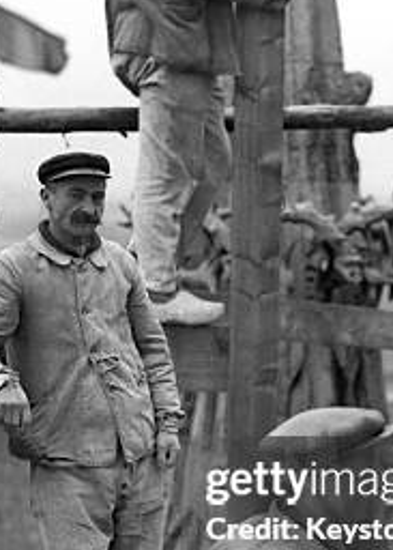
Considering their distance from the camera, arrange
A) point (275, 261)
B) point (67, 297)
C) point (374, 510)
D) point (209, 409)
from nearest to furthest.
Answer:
point (374, 510) → point (67, 297) → point (275, 261) → point (209, 409)

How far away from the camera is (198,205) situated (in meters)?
6.37

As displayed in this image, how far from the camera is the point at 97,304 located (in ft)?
16.6

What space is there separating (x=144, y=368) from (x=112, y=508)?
45 cm

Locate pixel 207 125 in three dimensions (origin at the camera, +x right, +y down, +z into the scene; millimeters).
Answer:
(40, -555, 6231)

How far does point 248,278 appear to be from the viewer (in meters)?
5.90

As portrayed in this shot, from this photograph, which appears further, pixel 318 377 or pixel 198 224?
pixel 318 377

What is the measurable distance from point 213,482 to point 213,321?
7.48 ft

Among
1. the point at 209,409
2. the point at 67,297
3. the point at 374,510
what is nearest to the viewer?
the point at 374,510

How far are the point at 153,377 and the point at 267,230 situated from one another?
0.88 meters

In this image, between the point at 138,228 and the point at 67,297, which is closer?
the point at 67,297

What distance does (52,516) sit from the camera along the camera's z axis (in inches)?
201

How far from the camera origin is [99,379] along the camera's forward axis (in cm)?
506

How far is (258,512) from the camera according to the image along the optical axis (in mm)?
3539

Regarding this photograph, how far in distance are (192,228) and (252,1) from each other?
0.98m

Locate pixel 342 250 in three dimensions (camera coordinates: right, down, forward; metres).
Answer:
(1.06, -0.18, 12.18)

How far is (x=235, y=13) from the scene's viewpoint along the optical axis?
6.00m

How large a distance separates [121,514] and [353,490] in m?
1.83

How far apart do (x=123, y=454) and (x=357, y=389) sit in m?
8.10

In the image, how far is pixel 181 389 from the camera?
6222mm

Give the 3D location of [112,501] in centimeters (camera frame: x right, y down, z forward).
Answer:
(-26, 69, 513)

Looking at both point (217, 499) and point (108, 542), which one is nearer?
point (217, 499)

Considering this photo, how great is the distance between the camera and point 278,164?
5894 millimetres
